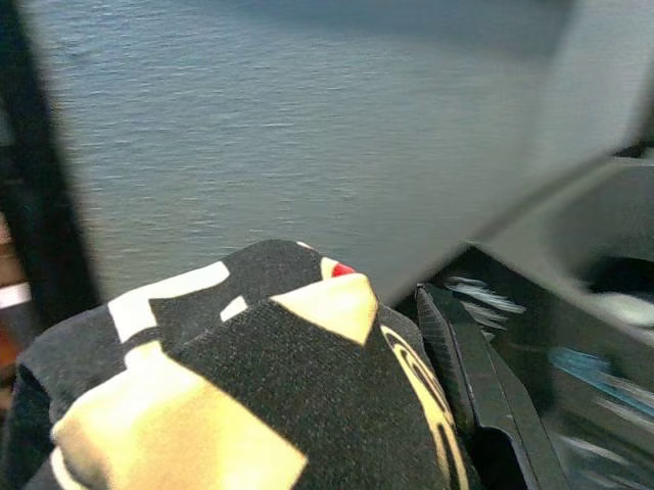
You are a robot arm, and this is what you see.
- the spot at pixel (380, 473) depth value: 6.2 cm
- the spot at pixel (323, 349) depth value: 6.7 cm
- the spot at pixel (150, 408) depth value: 5.9 cm
